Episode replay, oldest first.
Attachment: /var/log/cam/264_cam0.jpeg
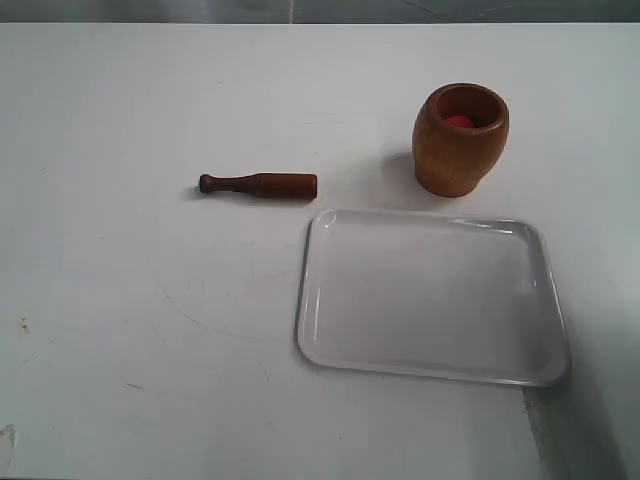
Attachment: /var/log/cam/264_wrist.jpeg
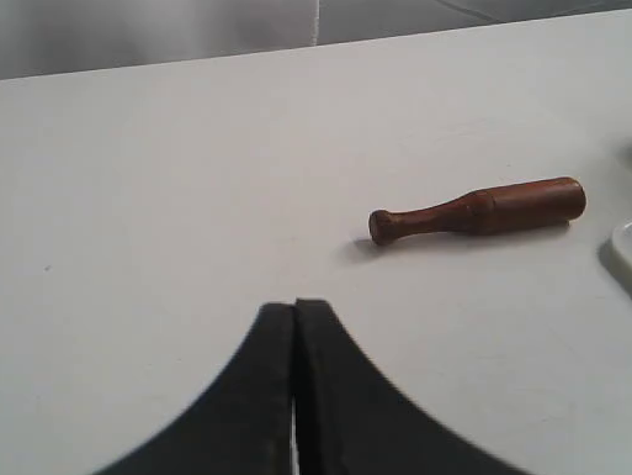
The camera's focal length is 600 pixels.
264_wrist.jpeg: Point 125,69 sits 24.6 inches from the camera.
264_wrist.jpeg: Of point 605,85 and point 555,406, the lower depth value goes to point 555,406.
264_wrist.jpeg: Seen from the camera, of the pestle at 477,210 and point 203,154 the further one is point 203,154.
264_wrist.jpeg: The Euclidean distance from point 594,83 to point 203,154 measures 13.8 inches.
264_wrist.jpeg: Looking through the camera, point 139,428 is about 13.2 inches away.
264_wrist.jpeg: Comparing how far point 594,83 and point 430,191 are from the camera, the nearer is point 430,191.
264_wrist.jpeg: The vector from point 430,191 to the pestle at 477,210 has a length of 2.3 inches.
